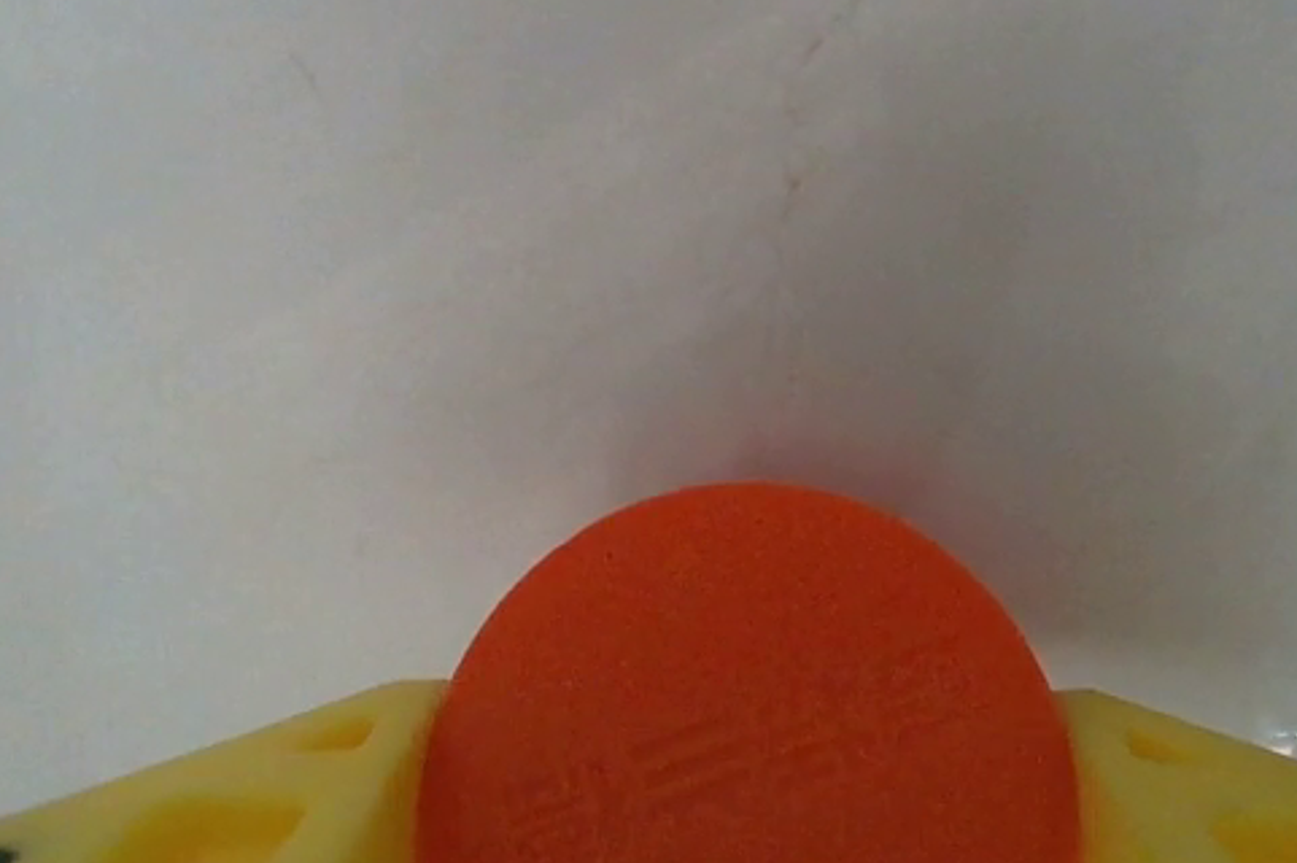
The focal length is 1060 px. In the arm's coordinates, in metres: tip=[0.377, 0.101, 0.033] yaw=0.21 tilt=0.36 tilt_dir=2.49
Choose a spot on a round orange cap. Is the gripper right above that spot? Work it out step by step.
Round orange cap: pixel (745, 756)
Spot straight below the gripper: (754, 745)
Error right in the image ≈ 0.003 m
Error up in the image ≈ 0.008 m
Image right, in the arm's axes = (cos(yaw), sin(yaw)) = (cos(0.21), sin(0.21)) = (0.978, 0.208)
Image up, in the arm's axes = (-sin(yaw), cos(yaw)) = (-0.208, 0.978)
Move = error right × image right + error up × image up = 0.003 × (0.978, 0.208) + 0.008 × (-0.208, 0.978) = (0.001, 0.008) m
Target = tip + move = (0.377, 0.101) + (0.001, 0.008) = (0.378, 0.109) m
Length of the move = √(0.001² + 0.008²) = 0.008 m
Lined up (within 0.02 m)? 0.008 < 0.02, so yes
